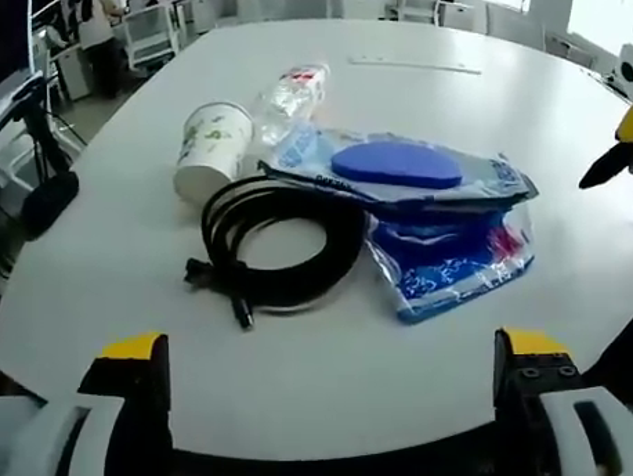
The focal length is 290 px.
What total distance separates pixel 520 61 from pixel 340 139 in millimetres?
834

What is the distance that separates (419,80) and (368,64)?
111mm

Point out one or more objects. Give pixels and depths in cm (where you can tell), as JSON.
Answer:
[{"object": "paper cup", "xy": [213, 151], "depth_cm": 21.1}, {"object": "white table", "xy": [462, 127], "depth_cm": 33.0}, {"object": "coiled black cable", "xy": [275, 241]}, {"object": "clear plastic bottle", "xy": [293, 96]}, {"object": "thin pale strip", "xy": [413, 64], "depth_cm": 48.8}, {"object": "blue-and-red printed packet", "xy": [455, 263], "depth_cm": 19.6}]

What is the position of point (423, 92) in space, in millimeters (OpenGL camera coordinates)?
(170, 229, -400)

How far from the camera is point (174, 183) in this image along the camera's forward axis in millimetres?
212

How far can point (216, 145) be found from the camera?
0.703 feet

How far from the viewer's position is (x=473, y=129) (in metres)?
0.327

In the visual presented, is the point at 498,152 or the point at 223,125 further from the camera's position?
the point at 498,152

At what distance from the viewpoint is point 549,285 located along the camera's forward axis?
182mm

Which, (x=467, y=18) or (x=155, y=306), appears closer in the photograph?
(x=155, y=306)

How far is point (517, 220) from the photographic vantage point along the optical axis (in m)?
0.205

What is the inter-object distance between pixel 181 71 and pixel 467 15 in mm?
3424

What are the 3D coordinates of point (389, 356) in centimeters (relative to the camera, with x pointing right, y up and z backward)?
(4.3, -7.3, -16.4)

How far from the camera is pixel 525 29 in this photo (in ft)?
3.165

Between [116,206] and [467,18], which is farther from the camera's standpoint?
[467,18]

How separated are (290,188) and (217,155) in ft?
0.216

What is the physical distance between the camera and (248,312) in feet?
0.589

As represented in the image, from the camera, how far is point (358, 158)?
0.237 meters
